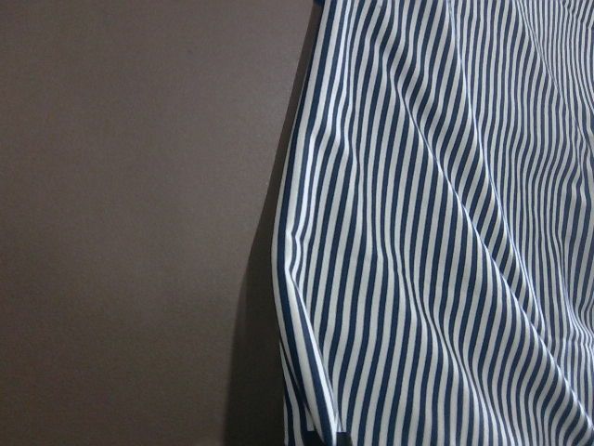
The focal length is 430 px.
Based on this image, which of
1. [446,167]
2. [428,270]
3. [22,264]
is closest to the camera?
[22,264]

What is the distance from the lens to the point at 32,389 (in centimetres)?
13.5

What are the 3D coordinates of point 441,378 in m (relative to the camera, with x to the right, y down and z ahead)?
(0.066, 0.071, 0.199)

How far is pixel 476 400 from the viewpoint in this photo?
0.206 meters

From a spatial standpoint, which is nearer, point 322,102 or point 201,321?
point 201,321

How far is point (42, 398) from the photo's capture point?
0.135m

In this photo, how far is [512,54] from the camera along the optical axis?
0.282m

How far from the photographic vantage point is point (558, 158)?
277 millimetres

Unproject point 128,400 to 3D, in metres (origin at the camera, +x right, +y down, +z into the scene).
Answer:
(-0.057, 0.059, 0.147)

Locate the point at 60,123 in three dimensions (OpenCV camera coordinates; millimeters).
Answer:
(-84, -36, 153)

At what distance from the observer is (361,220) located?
0.650 feet

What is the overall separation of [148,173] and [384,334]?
0.120 meters

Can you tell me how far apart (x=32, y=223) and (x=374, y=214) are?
0.453 feet

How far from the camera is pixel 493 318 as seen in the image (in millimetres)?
216

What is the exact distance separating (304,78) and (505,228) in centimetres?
13.6

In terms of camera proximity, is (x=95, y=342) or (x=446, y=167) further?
(x=446, y=167)

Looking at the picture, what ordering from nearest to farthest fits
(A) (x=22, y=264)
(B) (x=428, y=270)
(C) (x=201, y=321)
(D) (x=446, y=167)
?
1. (A) (x=22, y=264)
2. (C) (x=201, y=321)
3. (B) (x=428, y=270)
4. (D) (x=446, y=167)

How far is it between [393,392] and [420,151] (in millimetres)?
117

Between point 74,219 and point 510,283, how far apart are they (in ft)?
0.708

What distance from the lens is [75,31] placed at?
16.1 cm

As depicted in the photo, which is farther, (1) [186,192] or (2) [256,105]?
(2) [256,105]

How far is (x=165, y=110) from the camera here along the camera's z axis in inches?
6.75

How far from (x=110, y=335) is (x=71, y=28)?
0.374 feet
